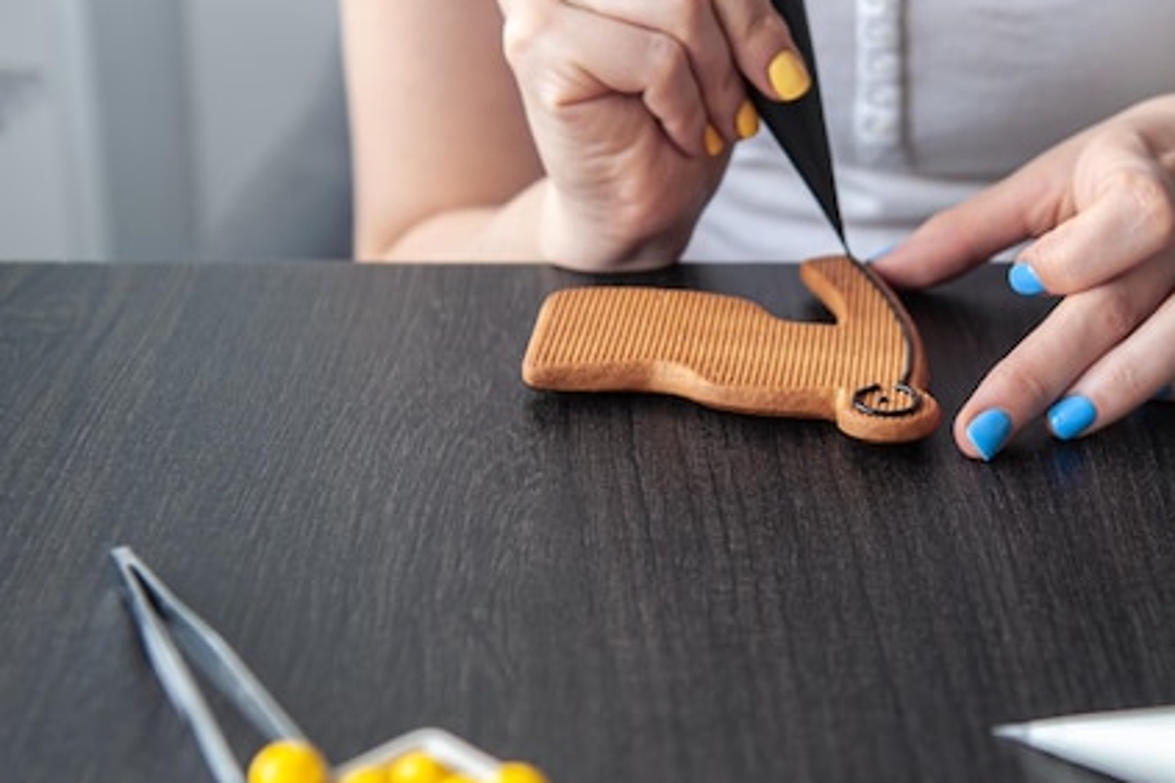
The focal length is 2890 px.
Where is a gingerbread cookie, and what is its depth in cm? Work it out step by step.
Location: (745, 351)
Opposite edges: (534, 334), (923, 367)
Apparent size = sqrt((923 - 534)**2 + (367 - 334)**2) = 390 px
Physical size ~ 11.5 cm
Distance = focal length * physical size / apparent size = 2890 * 11.5 / 390 = 85.2 cm
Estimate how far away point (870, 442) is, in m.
0.821
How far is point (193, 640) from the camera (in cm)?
72.2
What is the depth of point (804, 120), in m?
0.937
